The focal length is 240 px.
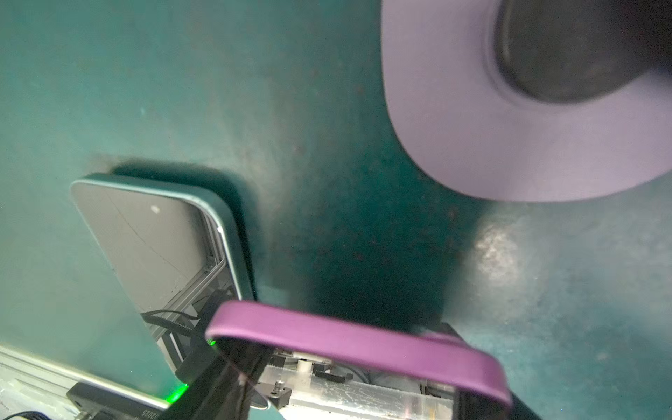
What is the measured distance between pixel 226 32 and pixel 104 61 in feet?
0.164

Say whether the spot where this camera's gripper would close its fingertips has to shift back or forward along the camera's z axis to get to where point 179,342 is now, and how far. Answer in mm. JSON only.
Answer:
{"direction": "forward", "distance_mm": 48}

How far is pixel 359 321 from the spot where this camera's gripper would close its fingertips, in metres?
0.015

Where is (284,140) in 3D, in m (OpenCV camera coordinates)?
(-0.022, -0.020, 0.079)

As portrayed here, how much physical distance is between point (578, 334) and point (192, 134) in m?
0.159

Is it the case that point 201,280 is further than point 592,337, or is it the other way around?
point 201,280

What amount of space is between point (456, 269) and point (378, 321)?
0.043 metres

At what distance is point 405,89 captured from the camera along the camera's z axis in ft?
0.213

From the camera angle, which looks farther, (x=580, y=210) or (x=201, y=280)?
(x=201, y=280)

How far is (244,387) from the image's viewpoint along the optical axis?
6.9 centimetres

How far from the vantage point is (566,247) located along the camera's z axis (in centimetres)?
7.5

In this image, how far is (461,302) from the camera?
0.092 meters

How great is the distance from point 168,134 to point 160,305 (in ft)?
0.314

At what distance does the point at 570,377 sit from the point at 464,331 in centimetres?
4.6

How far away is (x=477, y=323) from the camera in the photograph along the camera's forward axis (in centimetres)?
9.5

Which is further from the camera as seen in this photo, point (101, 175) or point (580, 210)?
point (101, 175)

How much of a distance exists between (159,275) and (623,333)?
0.647 feet

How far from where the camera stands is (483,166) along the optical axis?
0.227ft

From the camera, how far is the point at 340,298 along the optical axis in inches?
4.12

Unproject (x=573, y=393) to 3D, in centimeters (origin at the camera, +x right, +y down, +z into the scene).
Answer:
(9.6, 7.7, 10.0)

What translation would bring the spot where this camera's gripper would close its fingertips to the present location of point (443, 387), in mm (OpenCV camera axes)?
(27, -3, -30)

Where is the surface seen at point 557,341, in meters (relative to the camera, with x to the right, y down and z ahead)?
(0.081, 0.050, 0.091)

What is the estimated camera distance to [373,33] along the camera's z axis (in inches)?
2.44

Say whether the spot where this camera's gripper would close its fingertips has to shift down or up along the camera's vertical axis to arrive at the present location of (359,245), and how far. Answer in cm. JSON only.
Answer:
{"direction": "up", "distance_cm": 3.5}

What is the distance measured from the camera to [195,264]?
10.9cm
